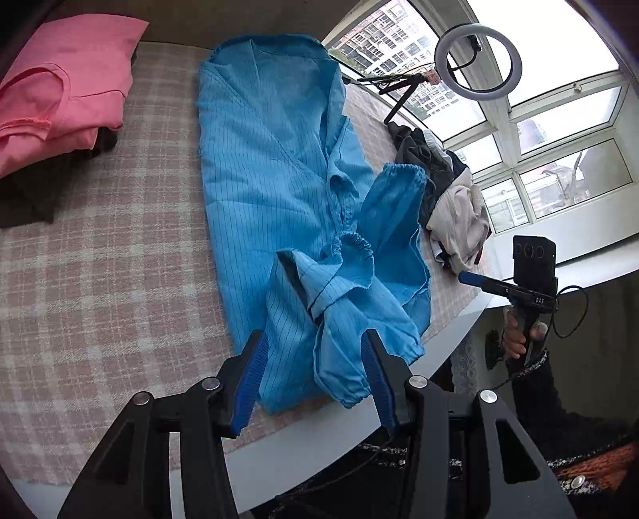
Work out how far the spot at pixel (123, 267) is from the camera's viewpoint.
158 millimeters

Is the spot at pixel (135, 195) farther from the camera than the spot at pixel (481, 375)?
no

Please determine whether the spot at pixel (434, 296) is closer to the camera than the spot at pixel (244, 325).
no

what is distance of the spot at pixel (229, 290) to the camera
206 millimeters

Distance between the spot at pixel (123, 267) and the spot at pixel (135, 195) please
69 millimeters

Please tell me the depth of the spot at pixel (211, 269) as seen from the camera.
212 millimeters

